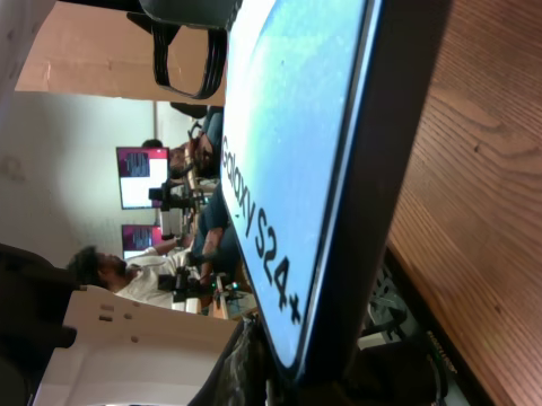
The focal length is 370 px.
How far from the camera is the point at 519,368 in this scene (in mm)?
300

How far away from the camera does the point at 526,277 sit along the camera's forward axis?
29.3 centimetres

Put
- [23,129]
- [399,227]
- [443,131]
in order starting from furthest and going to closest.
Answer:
[23,129] > [399,227] > [443,131]

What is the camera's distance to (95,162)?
3.670 metres

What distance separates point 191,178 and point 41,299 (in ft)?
10.057

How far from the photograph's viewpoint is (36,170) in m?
3.639

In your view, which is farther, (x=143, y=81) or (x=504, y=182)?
(x=143, y=81)

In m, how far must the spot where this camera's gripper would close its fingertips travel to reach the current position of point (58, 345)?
0.181

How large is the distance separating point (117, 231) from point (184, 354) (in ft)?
12.697

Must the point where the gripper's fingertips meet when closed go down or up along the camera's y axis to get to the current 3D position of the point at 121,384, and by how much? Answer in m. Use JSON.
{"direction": "down", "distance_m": 0.078}

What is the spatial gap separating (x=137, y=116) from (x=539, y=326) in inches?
152.54

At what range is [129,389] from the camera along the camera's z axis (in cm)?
23.1

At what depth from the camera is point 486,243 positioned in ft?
1.084

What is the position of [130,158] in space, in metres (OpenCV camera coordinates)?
(-1.256, -0.400, 3.310)

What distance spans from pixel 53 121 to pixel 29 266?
392.8cm

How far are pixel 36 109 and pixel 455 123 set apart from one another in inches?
158.79

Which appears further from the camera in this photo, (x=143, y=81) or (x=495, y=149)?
(x=143, y=81)

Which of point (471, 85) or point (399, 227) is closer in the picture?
point (471, 85)

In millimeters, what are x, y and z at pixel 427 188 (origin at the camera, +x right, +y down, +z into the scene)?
(176, -16, 404)

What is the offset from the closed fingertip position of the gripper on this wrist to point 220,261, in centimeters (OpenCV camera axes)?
(-27.3, 28.0, 190.2)

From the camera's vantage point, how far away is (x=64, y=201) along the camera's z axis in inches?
146.00

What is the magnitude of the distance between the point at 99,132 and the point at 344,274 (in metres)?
4.013

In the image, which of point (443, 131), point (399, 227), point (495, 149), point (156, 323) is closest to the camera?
point (156, 323)

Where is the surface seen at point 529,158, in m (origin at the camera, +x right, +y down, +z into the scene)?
(0.210, -0.036, 0.289)

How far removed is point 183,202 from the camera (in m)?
3.147

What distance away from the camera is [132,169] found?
10.946ft

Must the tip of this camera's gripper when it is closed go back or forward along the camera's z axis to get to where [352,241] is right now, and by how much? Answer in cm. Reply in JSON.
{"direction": "back", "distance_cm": 2.7}
